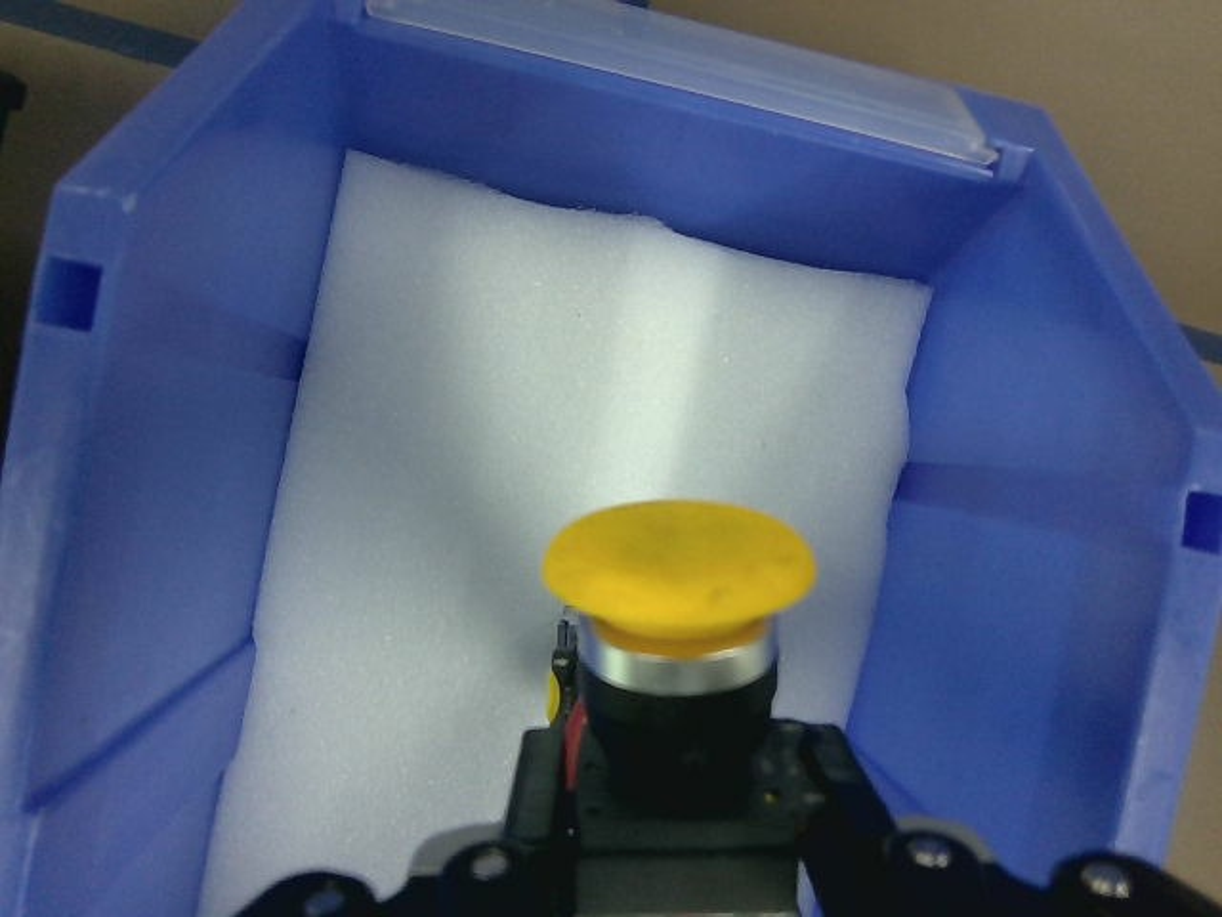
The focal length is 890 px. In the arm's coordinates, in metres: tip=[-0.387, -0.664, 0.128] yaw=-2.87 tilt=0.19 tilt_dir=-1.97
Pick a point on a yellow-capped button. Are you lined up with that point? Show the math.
Yellow-capped button: at (663, 572)
Where the gripper would land: (680, 778)
Offset right in the picture ≈ -0.006 m
Offset up in the picture ≈ 0.039 m
Picture right, in the arm's axes = (cos(yaw), sin(yaw)) = (cos(-2.87), sin(-2.87)) = (-0.963, -0.268)
Picture up, in the arm's axes = (-sin(yaw), cos(yaw)) = (0.268, -0.963)
Move = offset right * picture right + offset up * picture up = -0.006 * (-0.963, -0.268) + 0.039 * (0.268, -0.963) = (0.016, -0.036) m
Target = tip + move = (-0.387, -0.664) + (0.016, -0.036) = (-0.371, -0.700) m
Distance to move = sqrt(0.016^2 + (-0.036)^2) = 0.039 m
Lined up (within 0.02 m)? 0.039 >= 0.02, so no
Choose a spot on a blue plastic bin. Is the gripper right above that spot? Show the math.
Blue plastic bin: at (1024, 707)
Where the gripper would land: (680, 778)
Offset right in the picture ≈ 0.079 m
Offset up in the picture ≈ 0.004 m
Picture right, in the arm's axes = (cos(yaw), sin(yaw)) = (cos(-2.87), sin(-2.87)) = (-0.963, -0.268)
Picture up, in the arm's axes = (-sin(yaw), cos(yaw)) = (0.268, -0.963)
Move = offset right * picture right + offset up * picture up = 0.079 * (-0.963, -0.268) + 0.004 * (0.268, -0.963) = (-0.075, -0.025) m
Target = tip + move = (-0.387, -0.664) + (-0.075, -0.025) = (-0.462, -0.689) m
Distance to move = sqrt((-0.075)^2 + (-0.025)^2) = 0.079 m
Lined up (within 0.02 m)? 0.079 >= 0.02, so no
